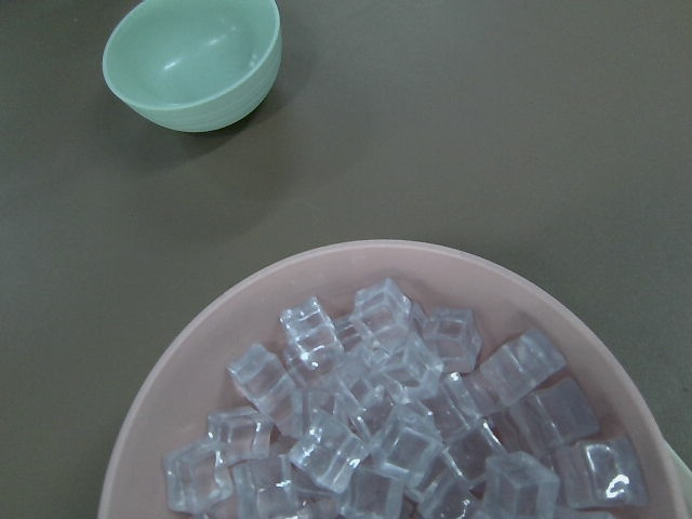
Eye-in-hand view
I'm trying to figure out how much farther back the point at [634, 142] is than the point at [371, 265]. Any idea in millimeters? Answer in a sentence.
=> In this image, the point at [634, 142] is behind the point at [371, 265] by roughly 105 millimeters.
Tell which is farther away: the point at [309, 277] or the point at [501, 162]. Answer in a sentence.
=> Ranking the point at [309, 277] and the point at [501, 162] by depth, the farther comes out as the point at [501, 162].
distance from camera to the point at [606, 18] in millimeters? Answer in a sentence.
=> Seen from the camera, the point at [606, 18] lies at a depth of 381 millimeters.
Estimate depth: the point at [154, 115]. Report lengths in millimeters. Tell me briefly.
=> The depth of the point at [154, 115] is 346 millimeters.
